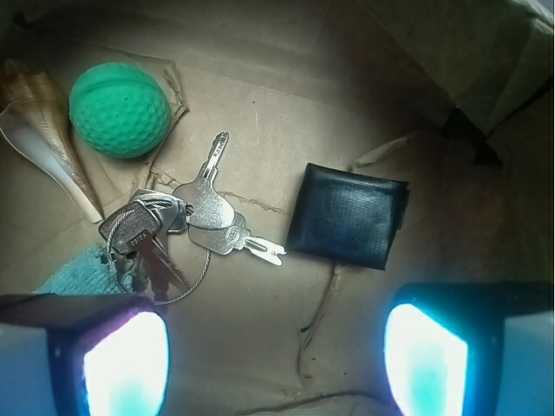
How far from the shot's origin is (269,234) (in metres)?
0.152

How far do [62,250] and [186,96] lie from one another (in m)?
0.101

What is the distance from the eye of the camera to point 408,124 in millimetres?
162

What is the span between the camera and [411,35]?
0.105 meters

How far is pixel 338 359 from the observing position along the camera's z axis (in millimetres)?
153

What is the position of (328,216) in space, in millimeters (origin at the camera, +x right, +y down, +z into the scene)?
(30, 2, 132)

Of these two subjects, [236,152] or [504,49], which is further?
[236,152]

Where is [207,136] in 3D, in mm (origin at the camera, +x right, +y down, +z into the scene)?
(-29, -40, 150)

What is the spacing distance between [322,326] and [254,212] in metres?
0.071

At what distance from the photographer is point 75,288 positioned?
0.395ft

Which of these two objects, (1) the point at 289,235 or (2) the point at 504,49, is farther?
(1) the point at 289,235

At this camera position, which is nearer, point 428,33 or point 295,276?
point 428,33

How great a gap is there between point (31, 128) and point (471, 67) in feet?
0.594

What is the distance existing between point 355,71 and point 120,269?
0.528 feet

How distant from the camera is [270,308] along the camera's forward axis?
0.493ft

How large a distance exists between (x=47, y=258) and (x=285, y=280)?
0.402 ft

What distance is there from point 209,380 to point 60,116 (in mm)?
150

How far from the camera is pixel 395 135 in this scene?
162 mm

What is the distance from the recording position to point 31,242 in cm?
13.7

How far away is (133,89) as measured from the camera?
0.114 m

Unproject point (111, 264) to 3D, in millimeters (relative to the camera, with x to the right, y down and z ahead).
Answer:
(-70, 24, 129)
